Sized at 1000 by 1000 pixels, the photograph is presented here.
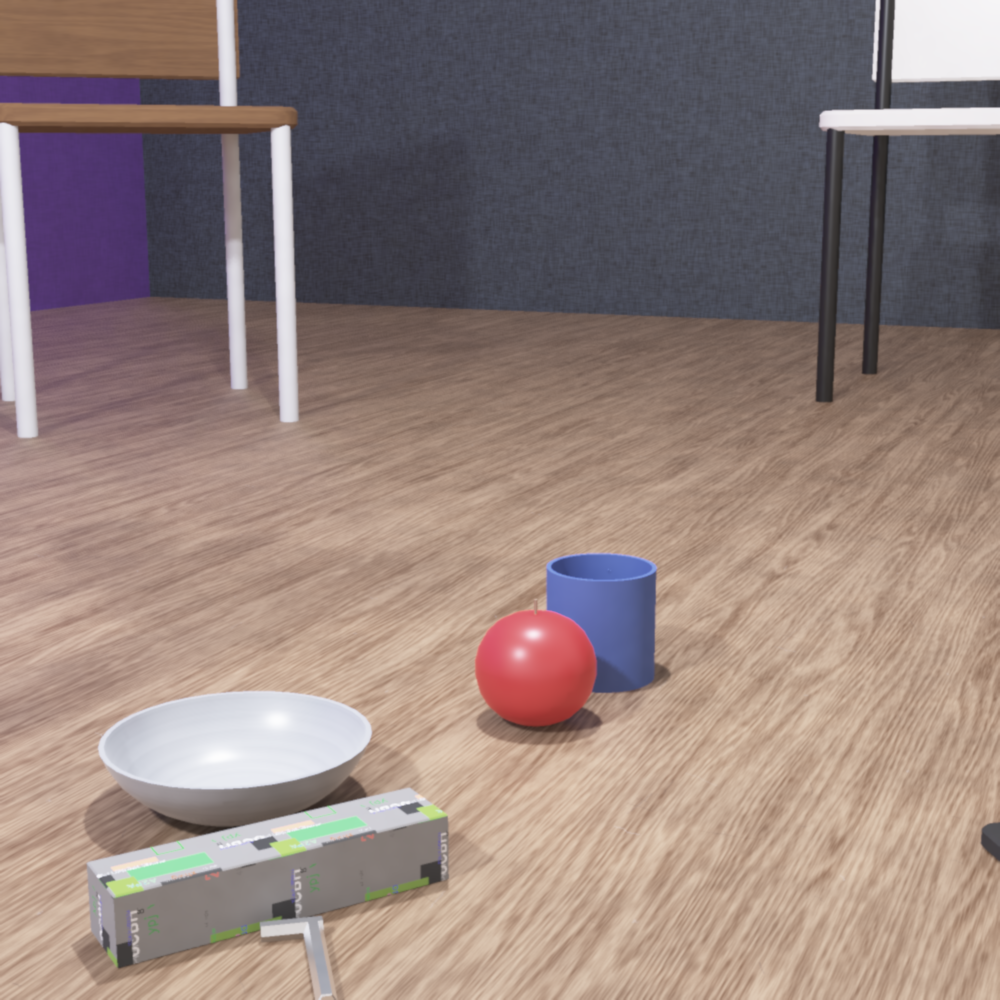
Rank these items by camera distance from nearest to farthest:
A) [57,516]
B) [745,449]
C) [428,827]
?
[428,827] → [57,516] → [745,449]

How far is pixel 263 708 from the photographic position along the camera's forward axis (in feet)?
3.224

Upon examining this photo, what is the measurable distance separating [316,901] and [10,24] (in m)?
2.020

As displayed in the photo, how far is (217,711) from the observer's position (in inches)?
38.53

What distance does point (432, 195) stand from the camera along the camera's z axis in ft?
13.620

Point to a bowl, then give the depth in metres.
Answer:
[235, 755], 0.966 metres

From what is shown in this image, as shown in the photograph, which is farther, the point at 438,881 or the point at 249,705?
the point at 249,705

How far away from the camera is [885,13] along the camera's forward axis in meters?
2.692

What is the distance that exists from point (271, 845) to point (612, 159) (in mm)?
3347

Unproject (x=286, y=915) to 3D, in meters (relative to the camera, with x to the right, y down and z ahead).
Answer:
(-0.107, 0.208, 0.768)

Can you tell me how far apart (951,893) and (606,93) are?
333.7cm

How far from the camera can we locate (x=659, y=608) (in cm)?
132.1

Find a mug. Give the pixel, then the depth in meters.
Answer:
(609, 613), 1.095 meters

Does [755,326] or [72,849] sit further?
[755,326]

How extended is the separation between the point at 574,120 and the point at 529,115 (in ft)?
0.416

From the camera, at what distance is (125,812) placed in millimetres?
903

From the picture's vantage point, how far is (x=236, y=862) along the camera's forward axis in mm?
752

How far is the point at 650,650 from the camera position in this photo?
3.685ft

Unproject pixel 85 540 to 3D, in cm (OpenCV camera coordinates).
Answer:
(-42.4, 4.1, 156.8)
